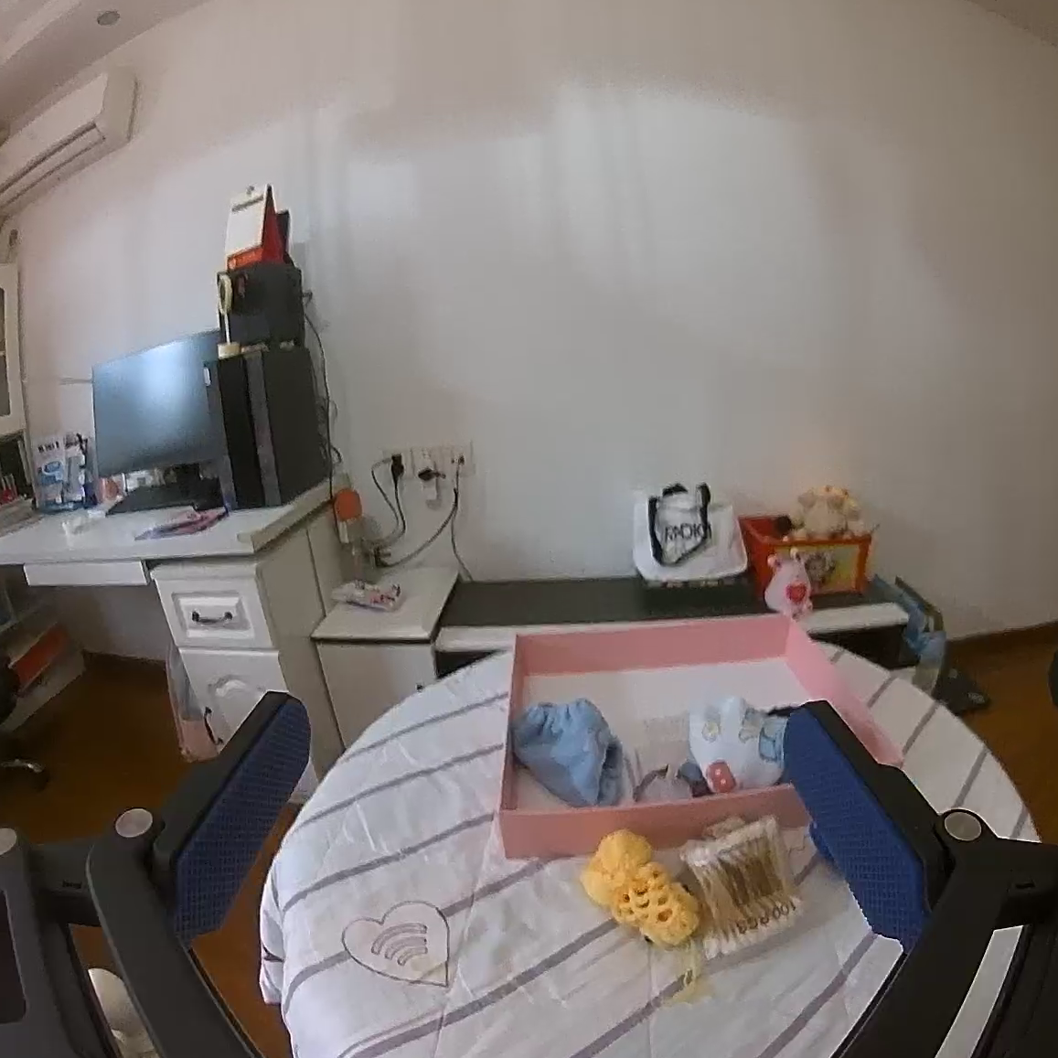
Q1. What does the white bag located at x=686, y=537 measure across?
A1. 29.8 centimeters

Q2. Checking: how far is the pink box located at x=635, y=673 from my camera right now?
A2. 62.0 centimeters

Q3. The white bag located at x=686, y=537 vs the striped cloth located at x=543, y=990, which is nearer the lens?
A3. The striped cloth

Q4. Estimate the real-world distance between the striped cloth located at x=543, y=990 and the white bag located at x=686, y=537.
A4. 137.8 centimeters

